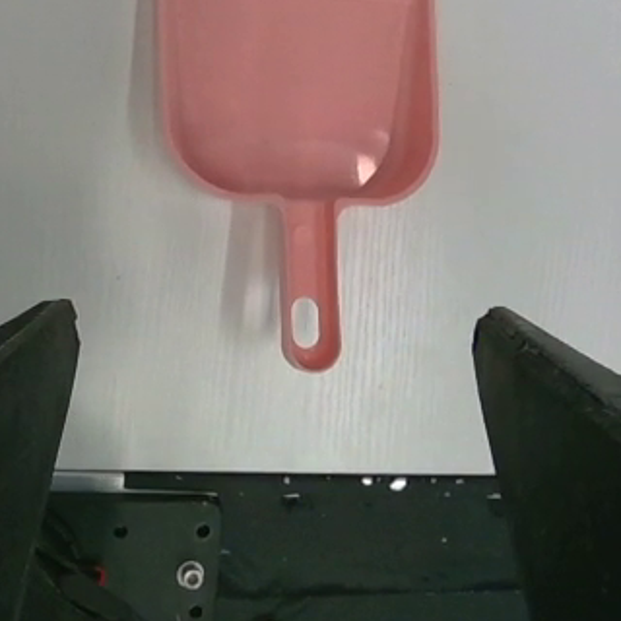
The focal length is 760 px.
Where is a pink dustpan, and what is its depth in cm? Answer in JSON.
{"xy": [299, 94], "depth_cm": 38.9}
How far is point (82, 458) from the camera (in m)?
0.367
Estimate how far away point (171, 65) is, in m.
0.372
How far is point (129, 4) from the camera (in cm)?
36.8
